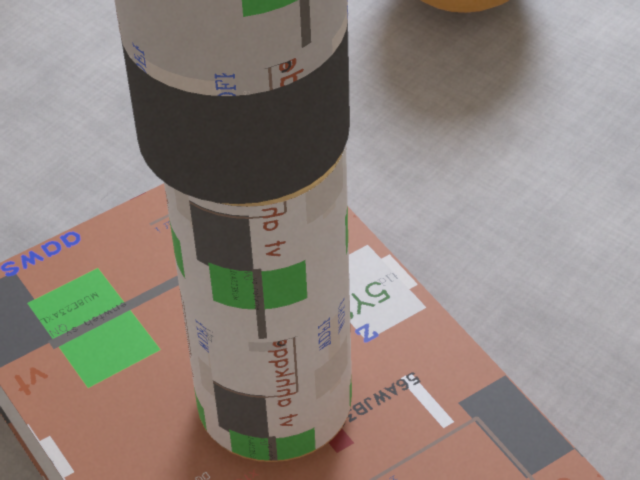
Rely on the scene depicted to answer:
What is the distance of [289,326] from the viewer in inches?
18.82

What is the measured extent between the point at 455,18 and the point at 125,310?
238mm

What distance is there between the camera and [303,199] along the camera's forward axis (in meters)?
0.441

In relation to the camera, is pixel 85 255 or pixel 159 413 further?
pixel 85 255

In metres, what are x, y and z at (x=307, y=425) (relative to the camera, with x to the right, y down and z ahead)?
(-0.004, 0.060, 0.519)

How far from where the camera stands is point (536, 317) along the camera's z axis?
615mm

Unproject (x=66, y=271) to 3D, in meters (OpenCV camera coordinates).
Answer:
(-0.094, 0.012, 0.593)

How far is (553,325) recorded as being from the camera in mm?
612

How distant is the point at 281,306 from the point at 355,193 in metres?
0.196

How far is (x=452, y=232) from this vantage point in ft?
2.115

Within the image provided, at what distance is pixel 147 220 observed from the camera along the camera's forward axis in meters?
0.609

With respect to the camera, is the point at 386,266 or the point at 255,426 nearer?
the point at 255,426

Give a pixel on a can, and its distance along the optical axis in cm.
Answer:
(268, 316), 47.3 cm

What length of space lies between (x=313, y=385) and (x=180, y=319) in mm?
88

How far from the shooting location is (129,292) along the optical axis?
23.06 inches

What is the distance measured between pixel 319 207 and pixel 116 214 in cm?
18.1

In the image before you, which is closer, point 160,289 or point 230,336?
point 230,336

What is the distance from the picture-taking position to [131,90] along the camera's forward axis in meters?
0.425
